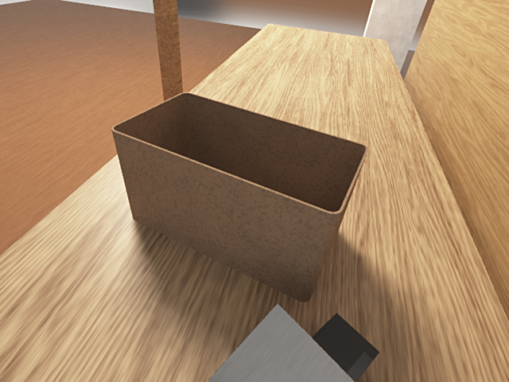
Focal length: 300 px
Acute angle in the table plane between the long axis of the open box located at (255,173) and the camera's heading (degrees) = 67 degrees
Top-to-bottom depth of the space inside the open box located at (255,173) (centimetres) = 14 cm
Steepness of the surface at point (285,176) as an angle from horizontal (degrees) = 90 degrees
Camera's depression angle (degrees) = 39 degrees
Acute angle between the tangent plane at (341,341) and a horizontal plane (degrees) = 0 degrees
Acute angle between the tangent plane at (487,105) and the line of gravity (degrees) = 0 degrees
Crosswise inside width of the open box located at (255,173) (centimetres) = 14 cm
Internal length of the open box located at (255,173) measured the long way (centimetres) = 27 cm
